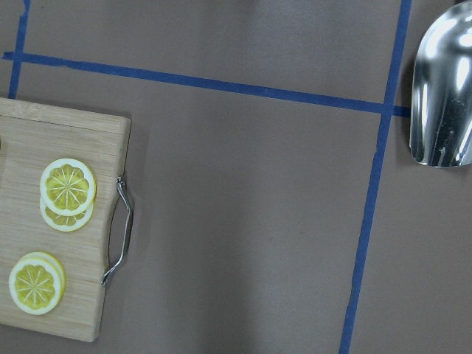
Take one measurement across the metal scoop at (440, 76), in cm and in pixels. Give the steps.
True size ≈ 14.0 cm
Opposite edges: (440, 15), (440, 167)
Size in pixels = 167 - 15 = 152 px
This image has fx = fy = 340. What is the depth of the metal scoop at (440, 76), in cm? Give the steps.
Depth = focal length × true size / size in pixels = 340 × 14.0 / 152 = 31.3 cm
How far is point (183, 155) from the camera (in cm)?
36.4
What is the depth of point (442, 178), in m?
0.344
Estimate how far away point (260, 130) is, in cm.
35.7
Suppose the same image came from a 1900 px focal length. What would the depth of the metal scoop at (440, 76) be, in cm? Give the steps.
Depth = focal length × true size / size in pixels = 1900 × 14.0 / 152 = 175.0 cm
